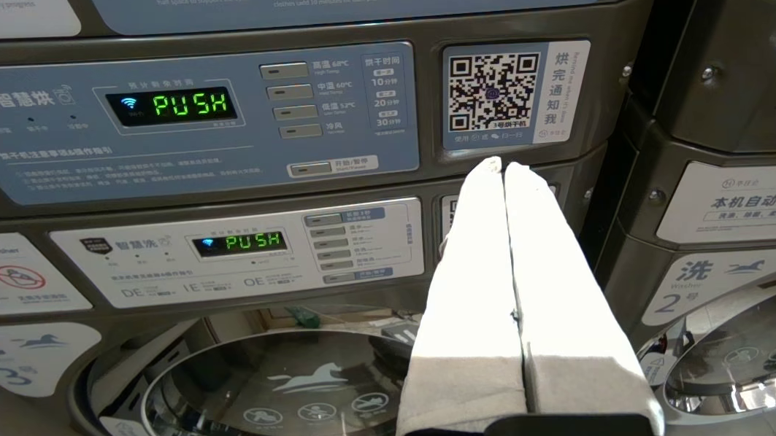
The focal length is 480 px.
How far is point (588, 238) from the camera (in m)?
0.602
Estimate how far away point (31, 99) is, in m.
0.283
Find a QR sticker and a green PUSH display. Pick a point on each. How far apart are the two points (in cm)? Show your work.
QR sticker: at (495, 90), depth ~ 33.7 cm
Green PUSH display: at (190, 103), depth ~ 30.1 cm
Offset in the image plane ~ 19.6 cm
Depth offset = 33.7 - 30.1 = 3.6 cm
Straight-line distance = sqrt(offset in the image plane**2 + depth offset**2) = sqrt(19.6**2 + 3.6**2) = 19.9 cm
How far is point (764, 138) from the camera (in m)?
0.404
